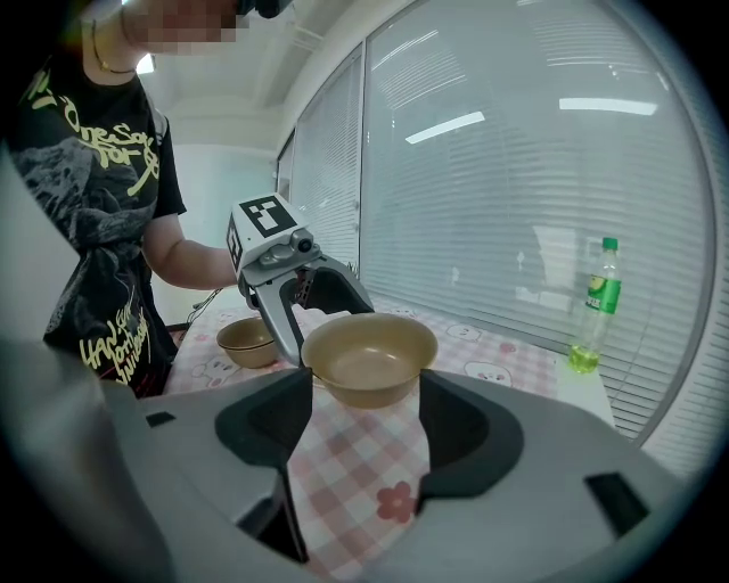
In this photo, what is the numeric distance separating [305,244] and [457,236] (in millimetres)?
414

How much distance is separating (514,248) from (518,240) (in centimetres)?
2.2

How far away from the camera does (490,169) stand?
1.075ft

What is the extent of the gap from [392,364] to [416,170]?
0.595 meters

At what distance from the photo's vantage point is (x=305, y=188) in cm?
117.7

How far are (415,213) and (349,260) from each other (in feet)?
1.302

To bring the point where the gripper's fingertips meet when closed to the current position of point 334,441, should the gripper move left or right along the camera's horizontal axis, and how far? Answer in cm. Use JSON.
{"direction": "left", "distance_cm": 2.6}

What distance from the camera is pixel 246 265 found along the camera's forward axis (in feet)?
0.536

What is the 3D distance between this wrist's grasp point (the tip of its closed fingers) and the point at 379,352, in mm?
45

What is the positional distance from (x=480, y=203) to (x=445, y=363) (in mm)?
397

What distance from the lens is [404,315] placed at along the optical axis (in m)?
0.475

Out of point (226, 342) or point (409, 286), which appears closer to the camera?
point (226, 342)

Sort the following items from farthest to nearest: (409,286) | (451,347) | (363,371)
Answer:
(409,286) > (451,347) > (363,371)

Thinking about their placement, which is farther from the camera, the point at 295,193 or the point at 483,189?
the point at 295,193

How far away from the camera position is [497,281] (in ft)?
1.214

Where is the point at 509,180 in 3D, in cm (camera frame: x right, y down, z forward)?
(34.3, -25.8, 30.0)

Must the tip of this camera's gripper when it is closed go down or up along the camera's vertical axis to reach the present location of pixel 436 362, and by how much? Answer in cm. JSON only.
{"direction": "down", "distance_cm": 7.5}

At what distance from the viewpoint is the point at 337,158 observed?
81.8 centimetres

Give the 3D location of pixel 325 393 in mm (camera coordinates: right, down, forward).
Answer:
(-55, 140, 203)

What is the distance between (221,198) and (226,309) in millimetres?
2227

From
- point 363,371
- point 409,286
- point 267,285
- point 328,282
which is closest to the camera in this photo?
point 363,371

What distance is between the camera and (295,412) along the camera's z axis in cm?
7.2

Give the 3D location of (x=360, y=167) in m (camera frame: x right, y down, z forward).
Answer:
(-0.027, -0.530, 0.668)

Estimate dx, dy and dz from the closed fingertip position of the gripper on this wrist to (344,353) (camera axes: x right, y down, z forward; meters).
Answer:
(-0.012, 0.004, 0.037)

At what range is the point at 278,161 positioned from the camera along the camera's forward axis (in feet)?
6.466

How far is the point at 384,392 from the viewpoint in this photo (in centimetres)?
9.6

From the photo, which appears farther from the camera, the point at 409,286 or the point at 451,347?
the point at 409,286
